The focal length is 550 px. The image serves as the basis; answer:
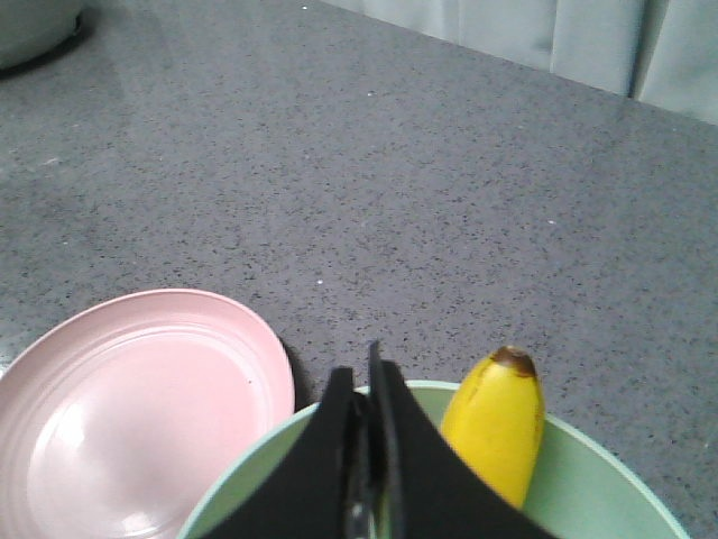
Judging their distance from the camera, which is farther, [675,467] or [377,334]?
[377,334]

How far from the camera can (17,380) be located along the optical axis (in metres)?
0.357

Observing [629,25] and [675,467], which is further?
[629,25]

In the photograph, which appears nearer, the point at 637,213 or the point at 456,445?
the point at 456,445

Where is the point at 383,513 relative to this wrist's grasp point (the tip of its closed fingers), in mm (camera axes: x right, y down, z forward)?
(1, 8, -30)

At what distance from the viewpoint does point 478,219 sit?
0.453 meters

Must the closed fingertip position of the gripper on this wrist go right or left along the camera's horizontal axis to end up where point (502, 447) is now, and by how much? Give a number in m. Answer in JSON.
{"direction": "right", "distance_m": 0.051}

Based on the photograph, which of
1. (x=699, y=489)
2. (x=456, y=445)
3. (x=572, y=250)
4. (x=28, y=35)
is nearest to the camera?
(x=456, y=445)

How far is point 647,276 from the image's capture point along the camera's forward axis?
398mm

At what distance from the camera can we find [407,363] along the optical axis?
1.198 ft

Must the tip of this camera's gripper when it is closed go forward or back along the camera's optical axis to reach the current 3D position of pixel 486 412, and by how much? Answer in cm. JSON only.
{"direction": "forward", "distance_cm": 9.1}

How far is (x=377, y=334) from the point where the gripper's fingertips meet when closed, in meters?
0.268

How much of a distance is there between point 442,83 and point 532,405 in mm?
466

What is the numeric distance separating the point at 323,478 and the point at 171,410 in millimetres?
308

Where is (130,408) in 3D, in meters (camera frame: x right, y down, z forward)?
(-0.144, 0.097, 0.356)

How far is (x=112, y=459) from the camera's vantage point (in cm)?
33.3

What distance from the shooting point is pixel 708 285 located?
0.388 metres

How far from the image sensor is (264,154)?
54.2 centimetres

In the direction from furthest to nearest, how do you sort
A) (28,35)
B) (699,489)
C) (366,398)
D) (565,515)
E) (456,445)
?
(28,35), (699,489), (565,515), (456,445), (366,398)

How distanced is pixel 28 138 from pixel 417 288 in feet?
1.526

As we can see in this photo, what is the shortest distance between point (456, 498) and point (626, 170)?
477 millimetres

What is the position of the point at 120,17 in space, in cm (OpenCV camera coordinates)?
(-33.6, -34.2, 79.9)

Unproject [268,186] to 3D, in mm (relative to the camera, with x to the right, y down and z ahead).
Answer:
(-80, -64, 506)

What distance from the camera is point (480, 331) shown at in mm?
378

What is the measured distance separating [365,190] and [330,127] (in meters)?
0.108

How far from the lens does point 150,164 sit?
54.6 centimetres

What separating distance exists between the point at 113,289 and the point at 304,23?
467mm
